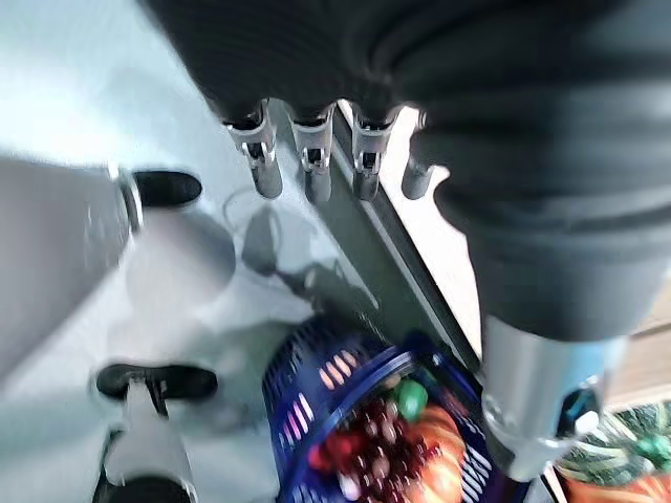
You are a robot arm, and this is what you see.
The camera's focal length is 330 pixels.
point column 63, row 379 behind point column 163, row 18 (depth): 538 millimeters
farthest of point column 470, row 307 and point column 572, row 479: Point column 572, row 479
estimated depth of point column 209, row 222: 636 millimeters
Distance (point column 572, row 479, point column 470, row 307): 397 millimeters
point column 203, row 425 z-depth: 715 millimeters
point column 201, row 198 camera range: 623 millimeters
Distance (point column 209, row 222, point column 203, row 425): 438 millimeters
